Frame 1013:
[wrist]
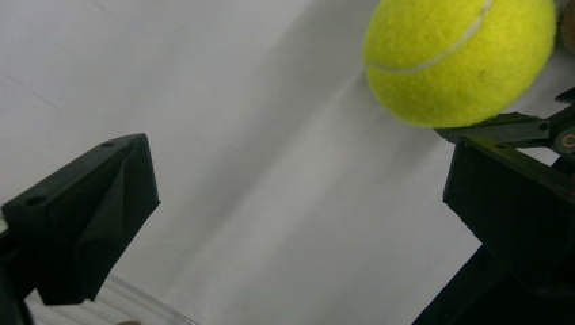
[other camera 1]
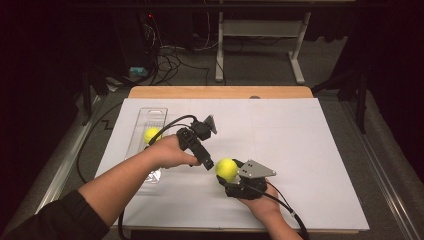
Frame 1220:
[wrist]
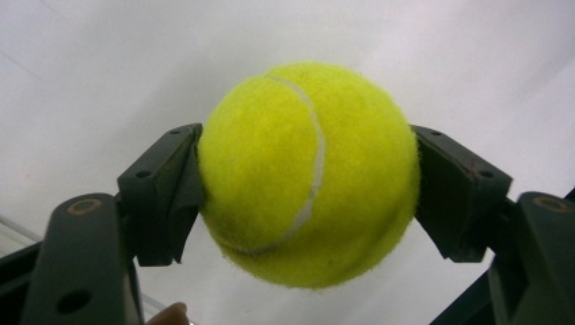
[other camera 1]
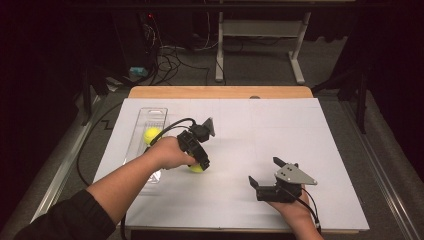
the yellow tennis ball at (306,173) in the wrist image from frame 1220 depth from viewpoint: 7.1 cm
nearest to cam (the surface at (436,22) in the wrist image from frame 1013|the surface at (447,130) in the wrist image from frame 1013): The surface at (436,22) in the wrist image from frame 1013
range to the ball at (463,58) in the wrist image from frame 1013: 9.6 cm
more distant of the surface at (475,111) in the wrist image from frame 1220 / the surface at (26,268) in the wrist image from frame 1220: The surface at (475,111) in the wrist image from frame 1220
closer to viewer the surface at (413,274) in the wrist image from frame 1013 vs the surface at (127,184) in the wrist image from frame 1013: The surface at (127,184) in the wrist image from frame 1013
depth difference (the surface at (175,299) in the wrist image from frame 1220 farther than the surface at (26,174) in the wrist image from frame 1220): 3.0 cm
